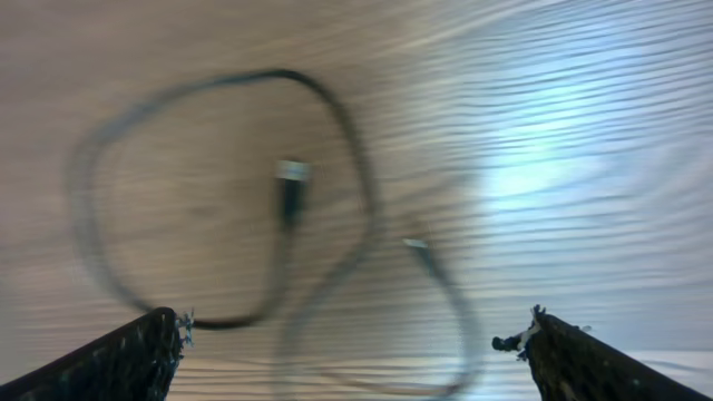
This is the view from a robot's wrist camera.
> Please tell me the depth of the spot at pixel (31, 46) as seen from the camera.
10.9 inches, roughly.
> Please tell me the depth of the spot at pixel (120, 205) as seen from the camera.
11.1 inches, roughly.
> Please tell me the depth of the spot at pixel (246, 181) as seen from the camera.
10.1 inches, roughly.
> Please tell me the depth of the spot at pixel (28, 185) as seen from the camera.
11.8 inches, roughly.
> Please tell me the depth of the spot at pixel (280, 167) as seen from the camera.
9.8 inches, roughly.
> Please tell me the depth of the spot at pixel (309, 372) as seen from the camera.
10.7 inches, roughly.
